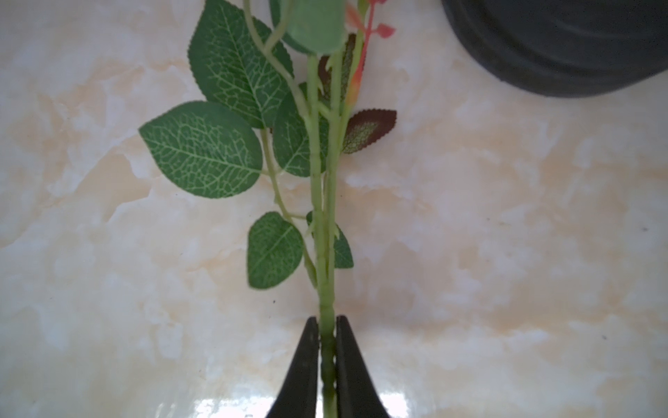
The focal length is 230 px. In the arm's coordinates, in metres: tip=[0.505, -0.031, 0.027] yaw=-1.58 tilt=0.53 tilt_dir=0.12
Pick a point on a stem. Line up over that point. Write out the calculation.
Stem: pixel (288, 216)
Where the gripper would land: (327, 333)
Offset right in the image: about -0.019 m
Offset up in the image: about 0.044 m
Image right, in the arm's axes = (cos(yaw), sin(yaw)) = (cos(-1.58), sin(-1.58)) = (-0.009, -1.000)
Image up, in the arm's axes = (-sin(yaw), cos(yaw)) = (1.000, -0.009)
Move = offset right * image right + offset up * image up = -0.019 * (-0.009, -1.000) + 0.044 * (1.000, -0.009) = (0.044, 0.019) m
New position = tip + move = (0.505, -0.031) + (0.044, 0.019) = (0.549, -0.012) m
Length of the move = sqrt(0.044^2 + 0.019^2) = 0.048 m
Lined up already (within 0.02 m)? 0.048 >= 0.02, so no
